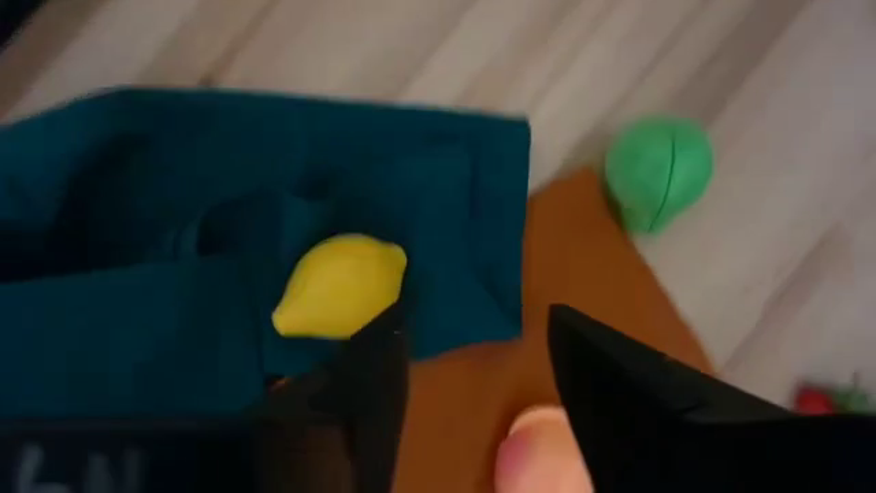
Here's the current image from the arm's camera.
After mirroring the image left-to-right, which would appear higher, the green fruit at x=659, y=163 or the yellow lemon?
Options: the green fruit | the yellow lemon
=> the green fruit
If the photo is rotated 180 degrees, on which side of the green fruit at x=659, y=163 does the yellow lemon appear, right or left?
Options: left | right
=> right
In the camera image, which one lacks the other on its left side: the green fruit at x=659, y=163 or the yellow lemon?
Options: the yellow lemon | the green fruit
=> the yellow lemon
